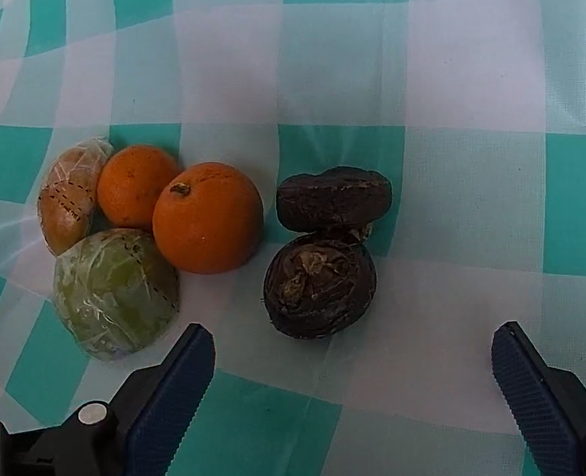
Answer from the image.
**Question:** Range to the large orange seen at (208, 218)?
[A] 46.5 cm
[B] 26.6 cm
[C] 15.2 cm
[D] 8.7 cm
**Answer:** [C] 15.2 cm

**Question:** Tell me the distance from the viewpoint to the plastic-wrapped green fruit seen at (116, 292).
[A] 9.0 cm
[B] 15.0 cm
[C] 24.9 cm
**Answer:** [B] 15.0 cm

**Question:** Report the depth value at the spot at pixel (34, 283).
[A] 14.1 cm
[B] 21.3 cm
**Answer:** [B] 21.3 cm

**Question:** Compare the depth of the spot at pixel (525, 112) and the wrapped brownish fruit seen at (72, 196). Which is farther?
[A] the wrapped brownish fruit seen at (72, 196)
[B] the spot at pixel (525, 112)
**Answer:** [A] the wrapped brownish fruit seen at (72, 196)

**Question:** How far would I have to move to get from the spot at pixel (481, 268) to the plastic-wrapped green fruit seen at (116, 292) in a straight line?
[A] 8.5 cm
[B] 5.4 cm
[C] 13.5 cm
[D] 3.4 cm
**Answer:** [C] 13.5 cm

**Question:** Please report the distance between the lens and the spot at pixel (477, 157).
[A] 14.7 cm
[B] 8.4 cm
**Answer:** [A] 14.7 cm

